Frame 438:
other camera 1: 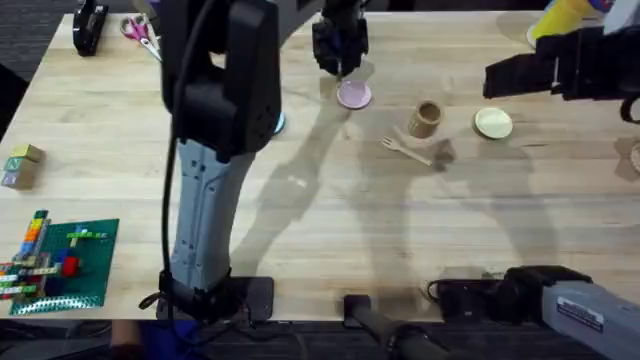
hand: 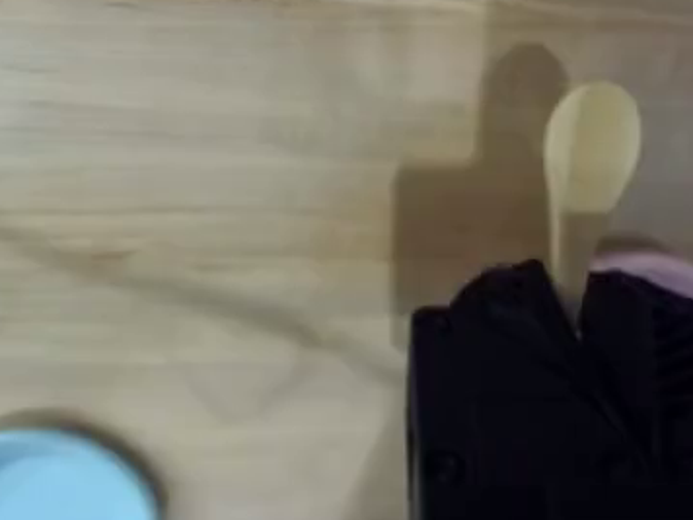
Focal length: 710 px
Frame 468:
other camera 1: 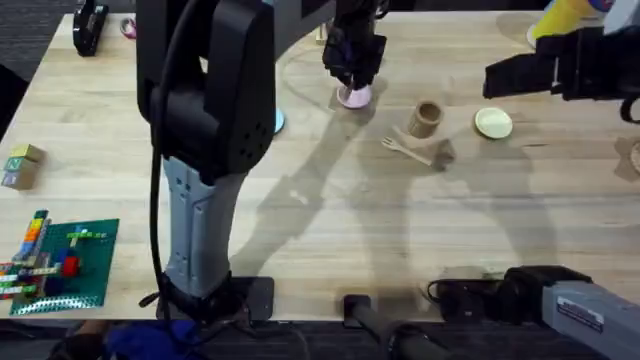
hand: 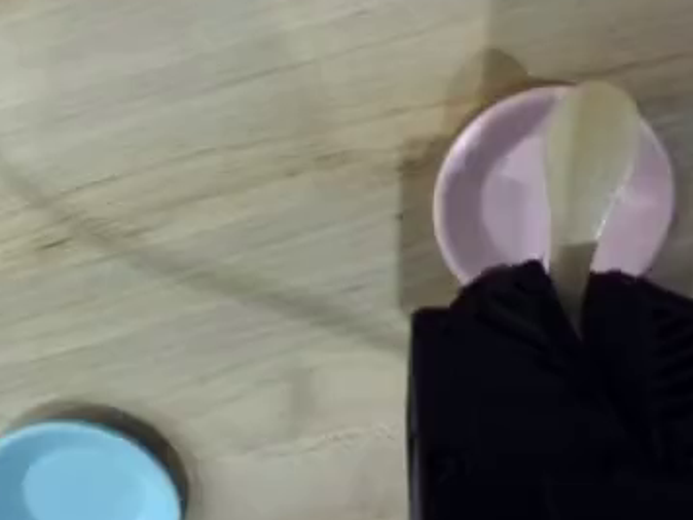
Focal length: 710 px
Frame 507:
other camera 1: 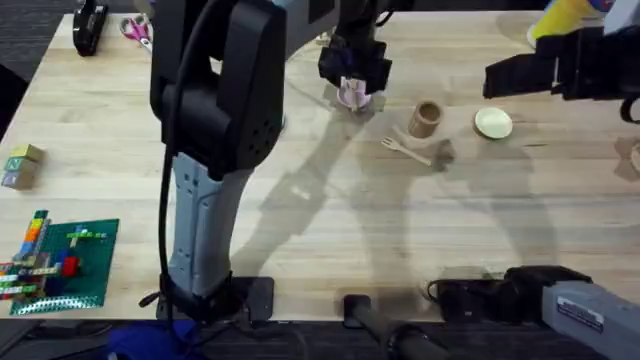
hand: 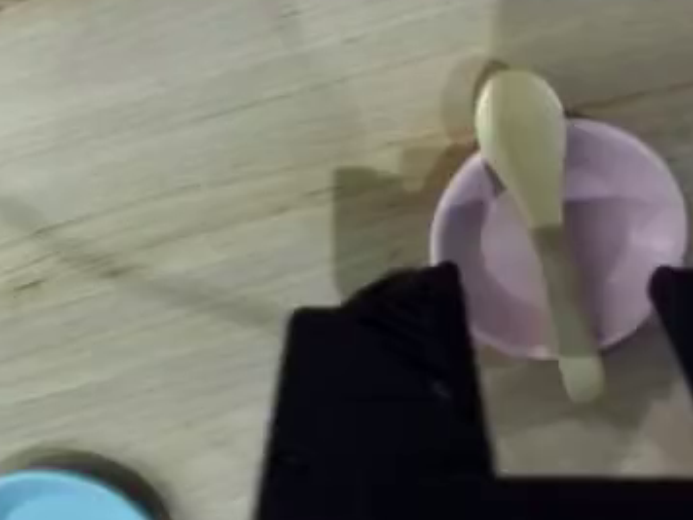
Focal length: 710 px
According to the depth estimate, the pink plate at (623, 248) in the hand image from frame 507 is 21.9 centimeters from the camera.
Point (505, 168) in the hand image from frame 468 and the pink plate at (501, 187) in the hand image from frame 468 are 0.7 centimeters apart.
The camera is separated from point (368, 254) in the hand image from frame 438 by 23.2 centimeters.
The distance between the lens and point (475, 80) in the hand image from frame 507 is 20.9 centimeters.
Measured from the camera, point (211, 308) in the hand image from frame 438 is 24.1 centimeters away.
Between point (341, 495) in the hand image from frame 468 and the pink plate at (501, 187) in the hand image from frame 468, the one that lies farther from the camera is point (341, 495) in the hand image from frame 468.
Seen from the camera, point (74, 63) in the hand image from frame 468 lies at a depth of 23.1 centimeters.
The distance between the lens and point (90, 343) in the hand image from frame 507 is 24.9 centimeters.
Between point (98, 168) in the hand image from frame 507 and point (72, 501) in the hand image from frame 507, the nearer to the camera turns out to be point (98, 168) in the hand image from frame 507.
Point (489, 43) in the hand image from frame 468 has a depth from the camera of 22.2 centimeters.
